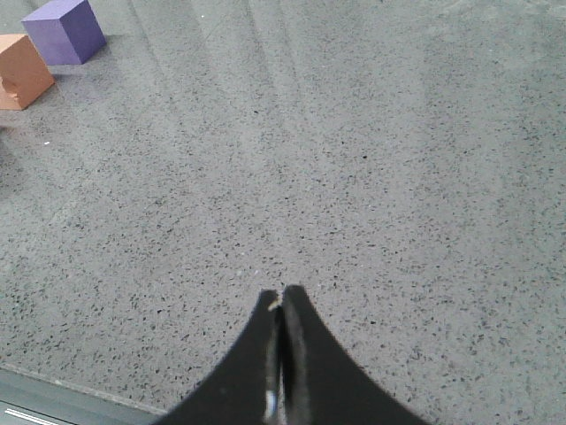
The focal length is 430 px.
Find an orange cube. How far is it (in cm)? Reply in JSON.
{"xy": [26, 77], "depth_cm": 49.7}
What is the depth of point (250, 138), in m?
0.39
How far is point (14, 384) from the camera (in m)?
0.26
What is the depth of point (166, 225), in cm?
32.9
